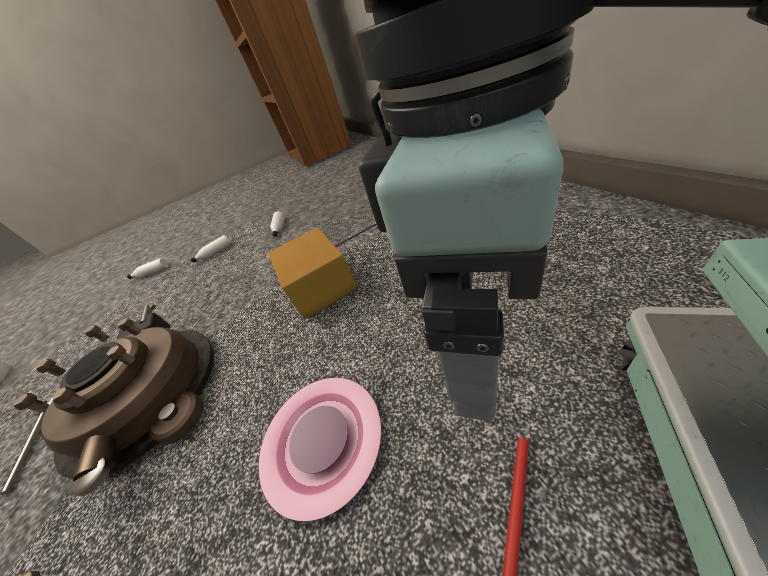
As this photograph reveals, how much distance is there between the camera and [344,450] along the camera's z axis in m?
0.62

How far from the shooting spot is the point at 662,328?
1.559 ft

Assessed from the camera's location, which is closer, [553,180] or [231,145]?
[553,180]

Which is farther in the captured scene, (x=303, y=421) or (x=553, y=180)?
(x=303, y=421)

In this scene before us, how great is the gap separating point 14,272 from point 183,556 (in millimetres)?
3336

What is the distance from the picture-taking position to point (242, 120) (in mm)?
2543

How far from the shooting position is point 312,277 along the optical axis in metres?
0.89

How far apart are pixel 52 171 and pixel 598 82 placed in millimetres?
3527

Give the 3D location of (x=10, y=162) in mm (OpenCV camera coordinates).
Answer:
(-2745, -922, 2020)

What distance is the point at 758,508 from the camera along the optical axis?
1.017 feet

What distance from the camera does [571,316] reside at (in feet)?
2.33

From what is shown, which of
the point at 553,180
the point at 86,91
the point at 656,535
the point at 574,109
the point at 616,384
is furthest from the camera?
the point at 86,91

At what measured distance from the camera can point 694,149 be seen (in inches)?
32.18

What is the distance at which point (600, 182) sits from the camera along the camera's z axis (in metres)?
1.04

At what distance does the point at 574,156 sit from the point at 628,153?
0.17 metres

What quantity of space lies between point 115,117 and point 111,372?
2.50 meters

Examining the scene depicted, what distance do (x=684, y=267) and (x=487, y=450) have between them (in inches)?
28.32

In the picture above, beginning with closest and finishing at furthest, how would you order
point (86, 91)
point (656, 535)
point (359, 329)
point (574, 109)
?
point (656, 535) < point (359, 329) < point (574, 109) < point (86, 91)

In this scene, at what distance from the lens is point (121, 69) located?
6.729 feet

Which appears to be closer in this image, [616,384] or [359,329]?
[616,384]

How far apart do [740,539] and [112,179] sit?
3567 millimetres

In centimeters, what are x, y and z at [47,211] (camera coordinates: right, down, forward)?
(-273.7, -62.2, 223.6)

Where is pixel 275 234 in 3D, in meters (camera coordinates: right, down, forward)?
(-0.574, -0.283, 1.453)
